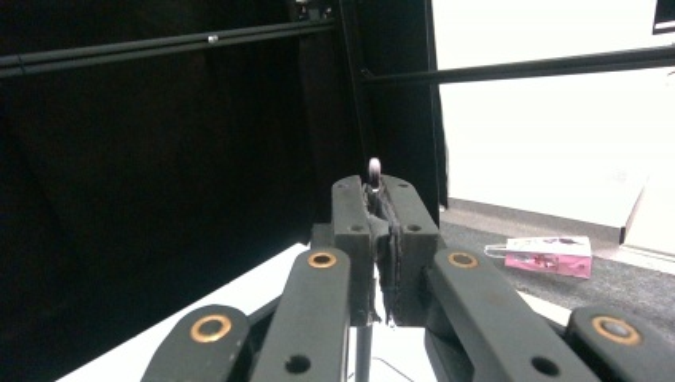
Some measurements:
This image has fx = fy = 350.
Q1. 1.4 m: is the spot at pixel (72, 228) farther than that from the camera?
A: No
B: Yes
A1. A

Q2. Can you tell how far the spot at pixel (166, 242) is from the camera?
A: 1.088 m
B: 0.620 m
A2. A

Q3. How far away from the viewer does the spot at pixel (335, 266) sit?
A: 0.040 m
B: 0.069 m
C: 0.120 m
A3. B

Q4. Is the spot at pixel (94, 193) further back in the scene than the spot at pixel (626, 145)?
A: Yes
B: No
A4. B

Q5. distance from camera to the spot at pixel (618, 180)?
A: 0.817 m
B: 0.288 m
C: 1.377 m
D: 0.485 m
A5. C

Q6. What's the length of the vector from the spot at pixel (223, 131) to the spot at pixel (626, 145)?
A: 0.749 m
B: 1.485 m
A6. B

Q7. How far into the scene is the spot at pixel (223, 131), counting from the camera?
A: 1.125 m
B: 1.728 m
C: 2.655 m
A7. A

